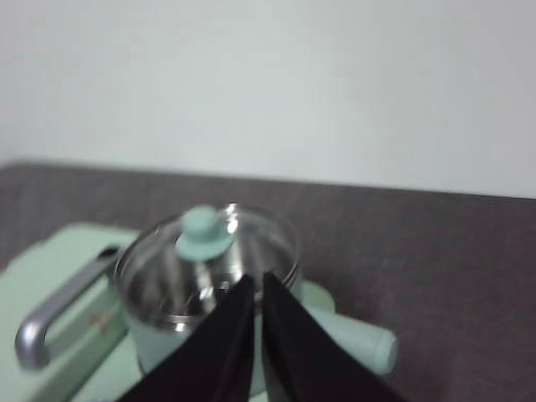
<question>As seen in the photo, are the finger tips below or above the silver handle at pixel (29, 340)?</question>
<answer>Above.</answer>
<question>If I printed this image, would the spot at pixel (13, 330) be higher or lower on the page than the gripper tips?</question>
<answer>Lower.</answer>
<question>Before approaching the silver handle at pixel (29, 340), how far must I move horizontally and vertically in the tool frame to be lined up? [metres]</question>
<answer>0.18 m left and 0.19 m down.</answer>
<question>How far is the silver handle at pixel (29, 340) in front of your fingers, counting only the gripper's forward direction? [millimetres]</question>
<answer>200 mm.</answer>
